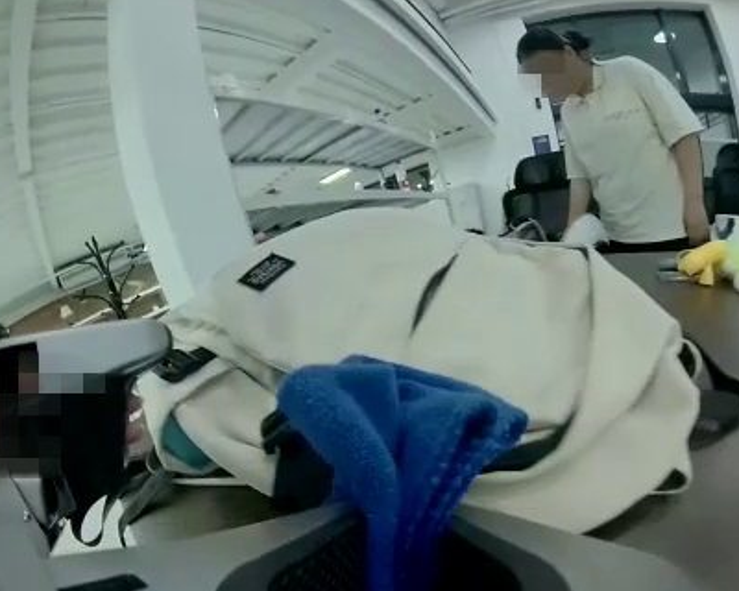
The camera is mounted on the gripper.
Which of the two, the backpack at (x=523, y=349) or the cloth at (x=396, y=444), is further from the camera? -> The backpack.
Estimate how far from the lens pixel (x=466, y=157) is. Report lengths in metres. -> Approximately 5.165 metres.
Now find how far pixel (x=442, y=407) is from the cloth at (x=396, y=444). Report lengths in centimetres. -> Approximately 2.0 centimetres.
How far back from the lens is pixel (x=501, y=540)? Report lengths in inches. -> Approximately 2.0 inches.
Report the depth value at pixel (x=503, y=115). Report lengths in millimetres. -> Approximately 4484 millimetres.
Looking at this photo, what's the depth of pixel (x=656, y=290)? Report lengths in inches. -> Approximately 10.7 inches.
